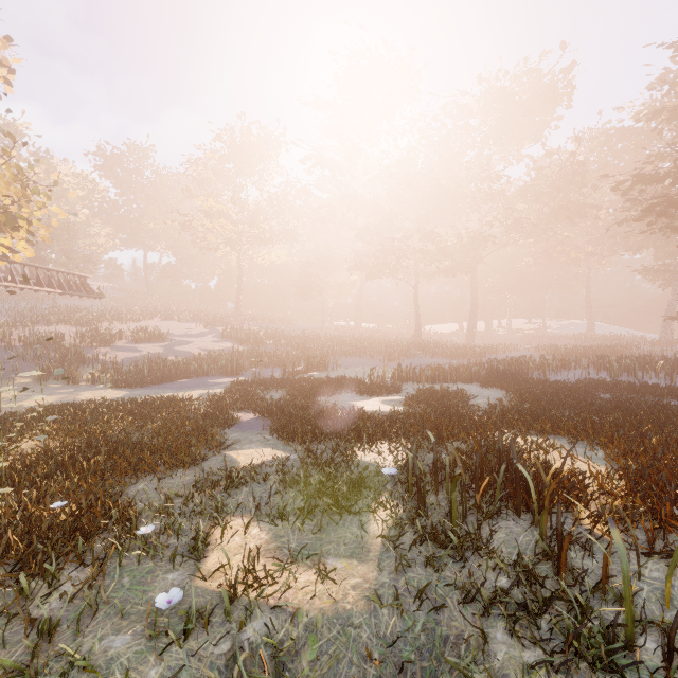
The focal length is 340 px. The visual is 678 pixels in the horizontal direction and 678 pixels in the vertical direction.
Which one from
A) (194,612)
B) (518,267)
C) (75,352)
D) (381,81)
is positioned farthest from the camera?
(518,267)

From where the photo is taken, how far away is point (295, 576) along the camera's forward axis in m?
3.95

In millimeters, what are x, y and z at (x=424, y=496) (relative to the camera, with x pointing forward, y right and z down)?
(5613, 1412, 2605)

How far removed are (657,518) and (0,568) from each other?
9.12m

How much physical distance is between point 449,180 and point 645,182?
68.3 feet

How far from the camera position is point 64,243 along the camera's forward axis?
155ft

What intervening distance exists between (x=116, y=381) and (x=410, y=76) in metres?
52.4

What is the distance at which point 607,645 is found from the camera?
3047mm

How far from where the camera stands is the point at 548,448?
27.3ft

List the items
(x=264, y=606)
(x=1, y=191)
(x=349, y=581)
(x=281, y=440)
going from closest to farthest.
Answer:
(x=264, y=606), (x=349, y=581), (x=281, y=440), (x=1, y=191)

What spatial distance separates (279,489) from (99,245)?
77738mm

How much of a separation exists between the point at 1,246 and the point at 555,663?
30.4 metres

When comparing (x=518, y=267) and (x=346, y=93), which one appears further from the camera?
(x=518, y=267)

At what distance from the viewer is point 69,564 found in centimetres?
440

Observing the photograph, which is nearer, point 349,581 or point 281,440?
point 349,581

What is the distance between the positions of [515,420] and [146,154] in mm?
91486

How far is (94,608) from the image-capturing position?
336cm

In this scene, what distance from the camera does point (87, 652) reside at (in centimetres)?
316

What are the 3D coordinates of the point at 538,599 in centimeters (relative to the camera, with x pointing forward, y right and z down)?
(345, 203, 265)

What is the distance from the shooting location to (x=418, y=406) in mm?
12938

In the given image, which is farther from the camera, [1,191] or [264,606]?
[1,191]

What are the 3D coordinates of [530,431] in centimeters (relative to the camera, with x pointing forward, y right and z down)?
(970, 547, 265)

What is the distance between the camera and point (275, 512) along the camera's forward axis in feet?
18.3
